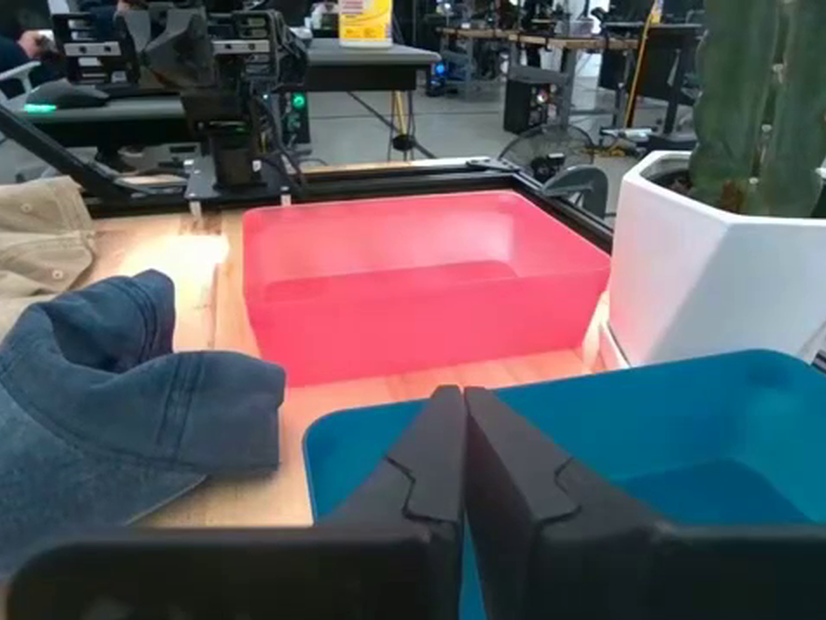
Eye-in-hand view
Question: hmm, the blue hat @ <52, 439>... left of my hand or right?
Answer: Left, as far as I can tell.

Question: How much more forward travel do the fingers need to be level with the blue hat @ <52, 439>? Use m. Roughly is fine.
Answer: The blue hat @ <52, 439>: 0.12 m.

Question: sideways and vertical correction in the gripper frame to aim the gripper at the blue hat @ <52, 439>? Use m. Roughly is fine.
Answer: You'd move 0.17 m left and 0.09 m down.

